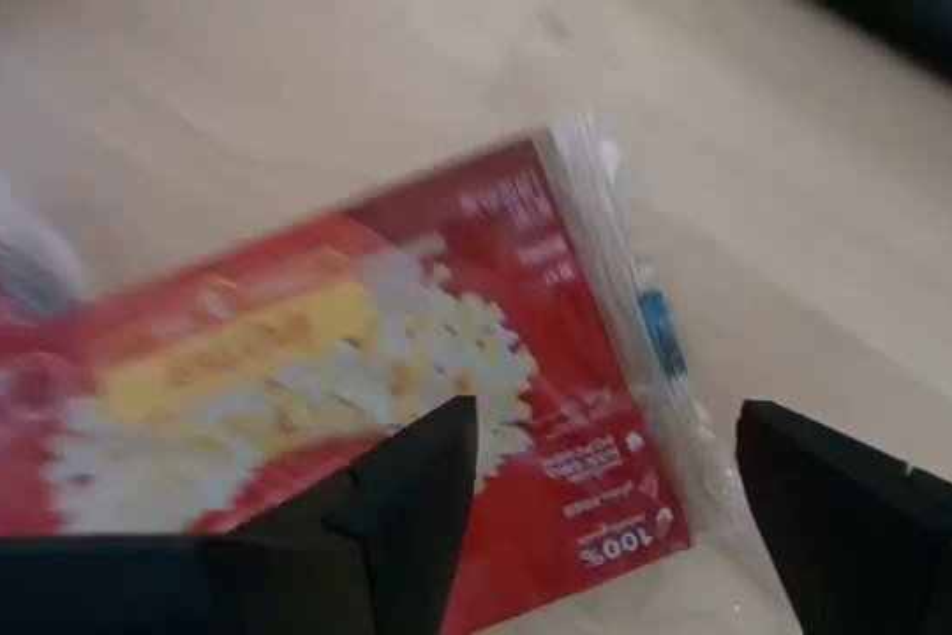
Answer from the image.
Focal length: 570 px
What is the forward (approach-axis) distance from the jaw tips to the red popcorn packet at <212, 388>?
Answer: Along the gripper's pointing direction, the red popcorn packet at <212, 388> lies ahead of the fingertips by 15 millimeters.
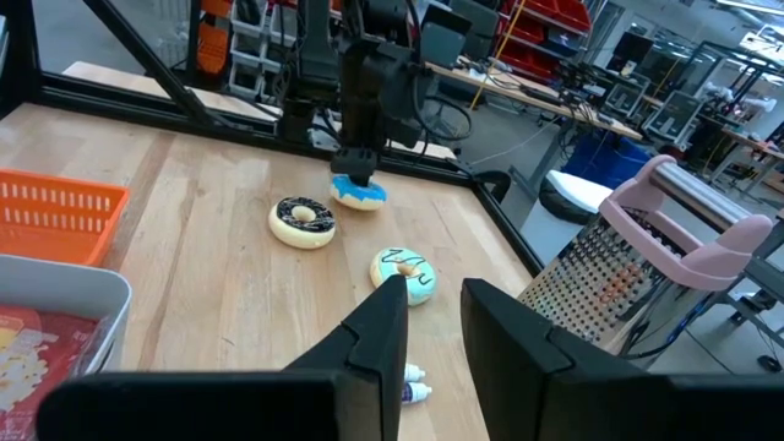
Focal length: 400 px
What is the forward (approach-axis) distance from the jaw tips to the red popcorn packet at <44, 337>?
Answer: Along the gripper's pointing direction, the red popcorn packet at <44, 337> lies ahead of the fingertips by 116 millimeters.
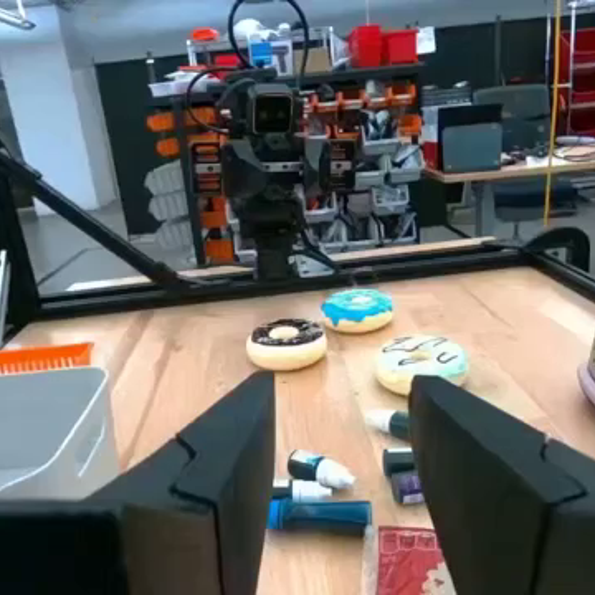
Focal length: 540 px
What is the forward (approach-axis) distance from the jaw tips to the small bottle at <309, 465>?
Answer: Along the gripper's pointing direction, the small bottle at <309, 465> lies ahead of the fingertips by 203 millimeters.
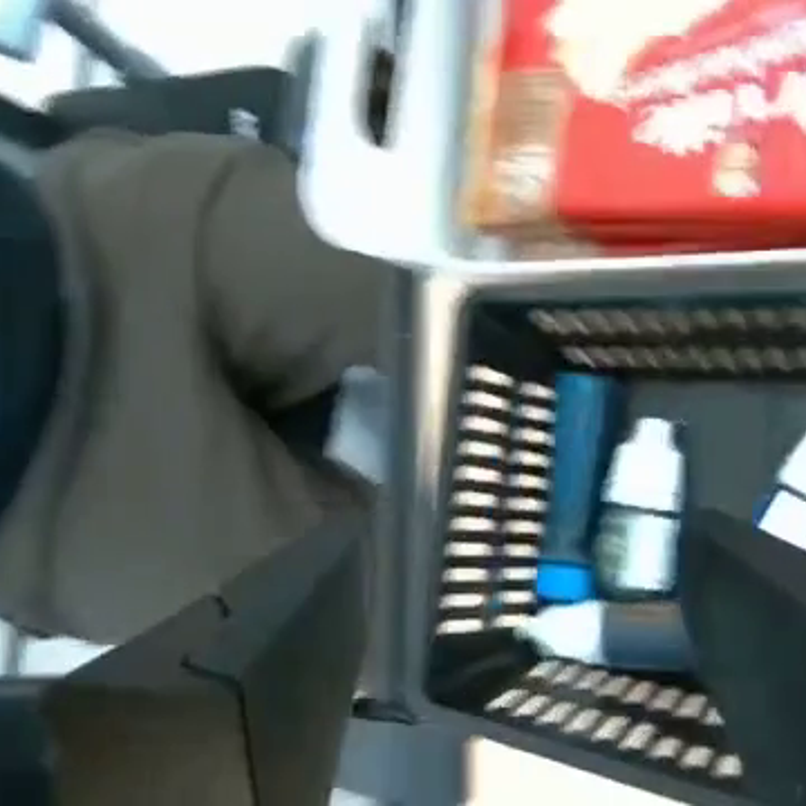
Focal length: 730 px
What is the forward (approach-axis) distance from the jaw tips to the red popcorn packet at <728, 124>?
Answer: Along the gripper's pointing direction, the red popcorn packet at <728, 124> lies ahead of the fingertips by 94 millimeters.
